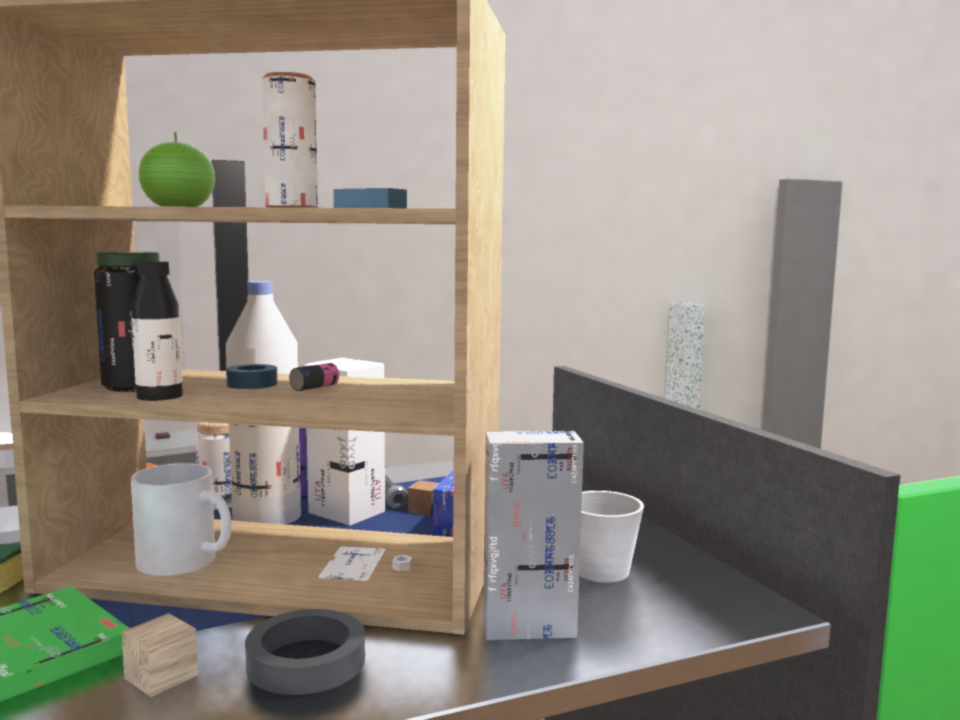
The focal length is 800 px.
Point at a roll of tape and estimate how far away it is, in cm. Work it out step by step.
Location: (251, 376)
Endpoints: (226, 376), (277, 376)
Size in pixels = 277 - 226 = 51 px
True size ≈ 5.4 cm
Depth = focal length * true size / size in pixels = 800 * 5.4 / 51 = 84.7 cm
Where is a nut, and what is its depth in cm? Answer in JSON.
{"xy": [402, 563], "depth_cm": 86.4}
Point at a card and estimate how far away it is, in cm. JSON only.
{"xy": [352, 563], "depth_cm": 88.3}
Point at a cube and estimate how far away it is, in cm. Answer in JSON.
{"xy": [421, 498], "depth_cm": 107.1}
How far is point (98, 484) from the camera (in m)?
0.93
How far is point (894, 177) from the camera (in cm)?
357.1
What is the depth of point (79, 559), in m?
0.89
